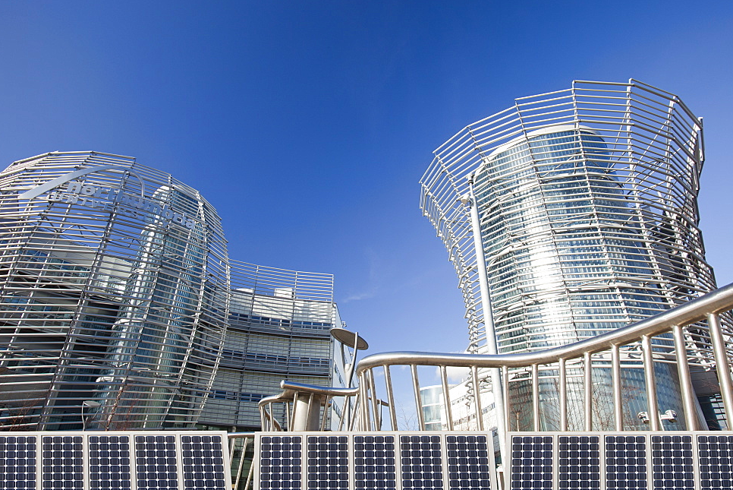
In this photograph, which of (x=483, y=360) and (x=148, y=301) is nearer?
(x=483, y=360)

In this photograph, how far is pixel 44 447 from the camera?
430cm

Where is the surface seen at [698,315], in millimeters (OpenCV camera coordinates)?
(2833, 603, 3798)

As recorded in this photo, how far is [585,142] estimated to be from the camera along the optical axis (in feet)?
87.7

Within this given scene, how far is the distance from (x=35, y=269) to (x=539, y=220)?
84.6 ft

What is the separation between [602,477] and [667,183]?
86.9 feet

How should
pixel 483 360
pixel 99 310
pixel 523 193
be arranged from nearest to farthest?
pixel 483 360, pixel 99 310, pixel 523 193

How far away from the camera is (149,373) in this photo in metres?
23.1

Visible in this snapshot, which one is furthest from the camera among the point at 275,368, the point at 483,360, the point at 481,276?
the point at 275,368

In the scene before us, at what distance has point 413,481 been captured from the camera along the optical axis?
3.98 metres

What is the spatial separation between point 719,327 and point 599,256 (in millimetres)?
23628

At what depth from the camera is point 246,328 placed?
35.7 metres

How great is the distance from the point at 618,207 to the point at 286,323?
25.6 m

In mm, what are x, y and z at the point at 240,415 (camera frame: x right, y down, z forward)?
(-9300, 12529, 33148)

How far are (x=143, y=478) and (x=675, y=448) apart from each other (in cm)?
471

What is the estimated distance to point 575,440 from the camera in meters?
3.92

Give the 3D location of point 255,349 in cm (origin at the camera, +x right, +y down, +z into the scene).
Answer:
(-890, 834, 3605)

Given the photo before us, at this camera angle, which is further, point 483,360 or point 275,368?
point 275,368

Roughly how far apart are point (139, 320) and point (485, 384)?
19.6m

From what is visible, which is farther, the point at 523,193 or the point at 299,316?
the point at 299,316

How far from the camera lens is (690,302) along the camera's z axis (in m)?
3.81

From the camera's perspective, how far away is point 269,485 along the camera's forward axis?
3.97 meters

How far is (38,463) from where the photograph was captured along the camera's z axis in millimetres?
4257
